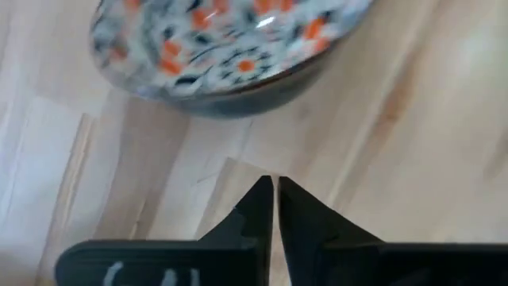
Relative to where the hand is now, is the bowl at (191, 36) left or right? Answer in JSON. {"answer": "left"}
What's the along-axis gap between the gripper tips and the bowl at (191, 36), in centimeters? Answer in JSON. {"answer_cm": 6.8}
